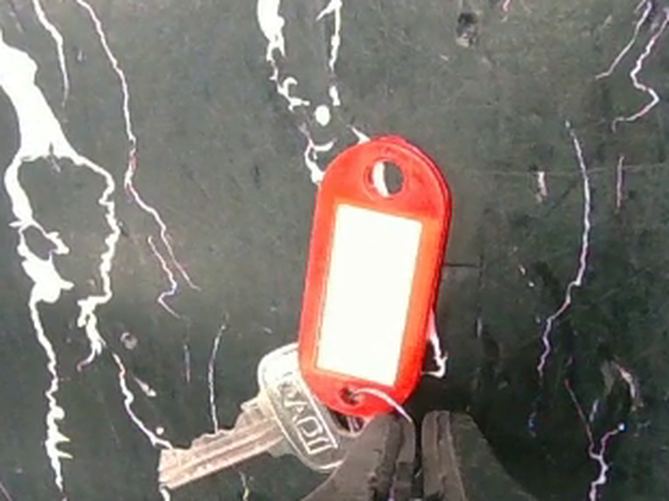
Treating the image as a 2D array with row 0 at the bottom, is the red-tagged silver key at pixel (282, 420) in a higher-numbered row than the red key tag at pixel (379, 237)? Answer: no
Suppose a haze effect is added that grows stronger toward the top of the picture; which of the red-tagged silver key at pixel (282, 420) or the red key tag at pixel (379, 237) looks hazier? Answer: the red key tag
